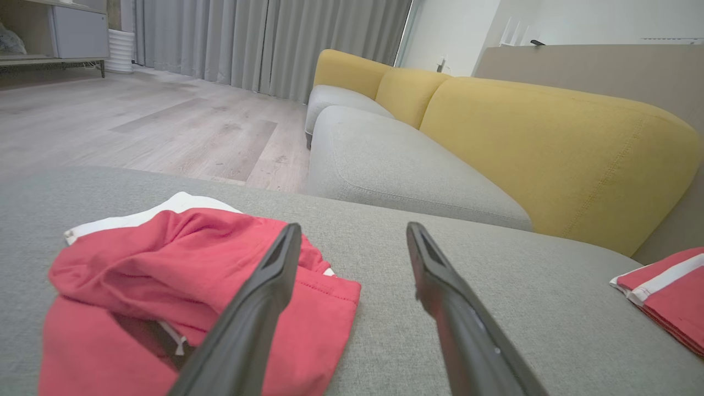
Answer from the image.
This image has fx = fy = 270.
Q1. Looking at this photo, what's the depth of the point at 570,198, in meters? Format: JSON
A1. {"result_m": 0.673}

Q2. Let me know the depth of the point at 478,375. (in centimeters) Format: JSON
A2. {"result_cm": 5.6}

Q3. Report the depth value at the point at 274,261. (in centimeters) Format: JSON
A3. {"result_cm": 8.3}

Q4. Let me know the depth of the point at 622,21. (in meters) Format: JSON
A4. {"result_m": 1.106}

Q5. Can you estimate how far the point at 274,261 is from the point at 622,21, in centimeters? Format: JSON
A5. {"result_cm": 180.8}

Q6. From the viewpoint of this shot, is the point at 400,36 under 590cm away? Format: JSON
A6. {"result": true}

